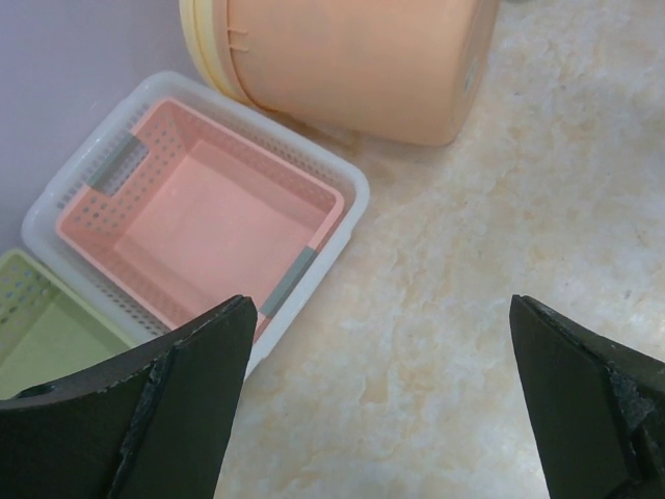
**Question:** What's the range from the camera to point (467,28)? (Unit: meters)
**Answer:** about 0.39 m

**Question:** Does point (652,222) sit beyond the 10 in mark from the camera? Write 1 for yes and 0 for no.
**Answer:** 1

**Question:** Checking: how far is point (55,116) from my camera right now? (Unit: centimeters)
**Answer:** about 58 cm

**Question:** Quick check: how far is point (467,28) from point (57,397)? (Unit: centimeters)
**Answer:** about 41 cm

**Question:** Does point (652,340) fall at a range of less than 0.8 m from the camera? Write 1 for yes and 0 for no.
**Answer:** 1

